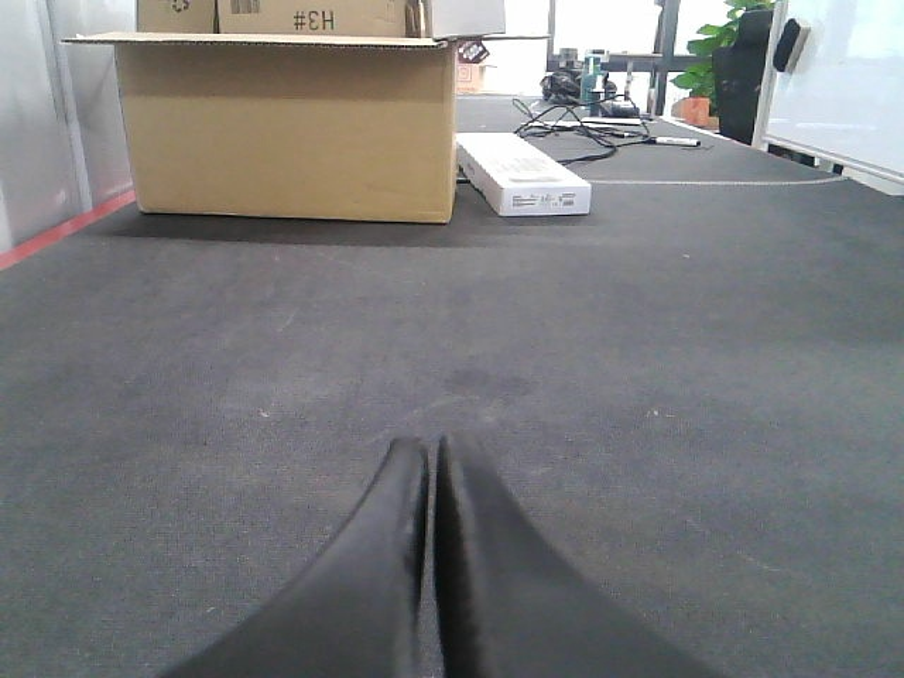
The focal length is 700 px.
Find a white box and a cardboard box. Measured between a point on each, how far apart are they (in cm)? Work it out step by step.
White box: at (519, 180), depth ≈ 108.6 cm
Cardboard box: at (256, 126), depth ≈ 96.0 cm
Gap across the image ≈ 37.8 cm
Depth gap = 108.6 - 96.0 = 12.6 cm
Total distance = sqrt(gap across the image^2 + depth gap^2) = sqrt(37.8^2 + 12.6^2) = 39.8 cm
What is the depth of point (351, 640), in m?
0.063
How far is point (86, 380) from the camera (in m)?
0.544
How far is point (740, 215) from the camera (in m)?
1.070
